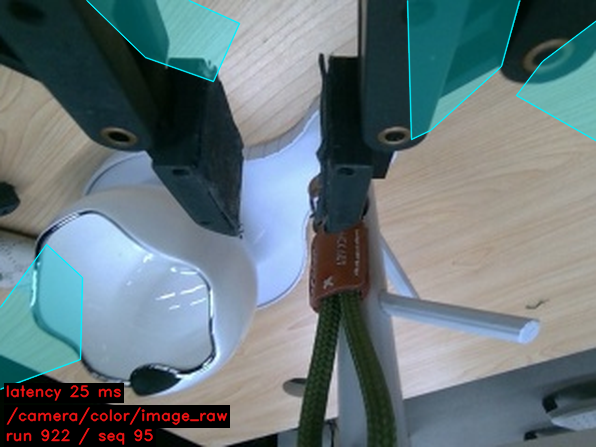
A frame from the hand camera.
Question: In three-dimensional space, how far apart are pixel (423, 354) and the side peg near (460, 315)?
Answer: 13.0 in

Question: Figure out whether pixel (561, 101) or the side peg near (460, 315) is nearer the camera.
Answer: the side peg near (460, 315)

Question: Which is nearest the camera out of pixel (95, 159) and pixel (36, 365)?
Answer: pixel (95, 159)

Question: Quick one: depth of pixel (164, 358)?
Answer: 10.9 in

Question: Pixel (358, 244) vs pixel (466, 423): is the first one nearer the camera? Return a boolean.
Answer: true

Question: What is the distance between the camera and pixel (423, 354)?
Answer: 16.3 in

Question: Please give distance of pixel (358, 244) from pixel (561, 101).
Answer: 6.8 in

